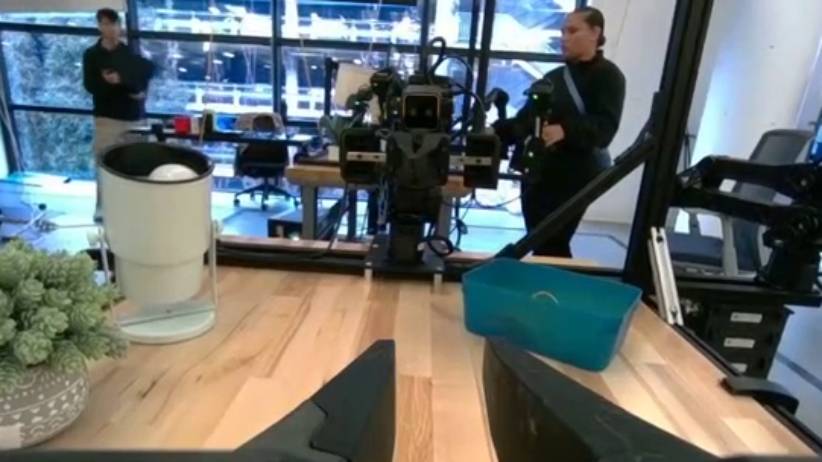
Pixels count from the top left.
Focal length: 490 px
**Question:** Is the teal bin near column 559, row 310 beyond where the jaws end up after a 70 centimetres advance along their pointing direction?
[A] Yes [B] No
**Answer:** [B] No

**Question:** Estimate the left/right move needed to align the gripper with the teal bin near column 559, row 310.
[A] right by 16 centimetres [B] left by 16 centimetres
**Answer:** [A] right by 16 centimetres

**Question:** Check: the spiky green plant ball near column 9, row 307 lies to the left of the end effector?
[A] Yes [B] No
**Answer:** [A] Yes

**Question:** How far off is the spiky green plant ball near column 9, row 307 from whoever took this picture?
[A] 9 centimetres [B] 32 centimetres [C] 14 centimetres [D] 21 centimetres
**Answer:** [B] 32 centimetres

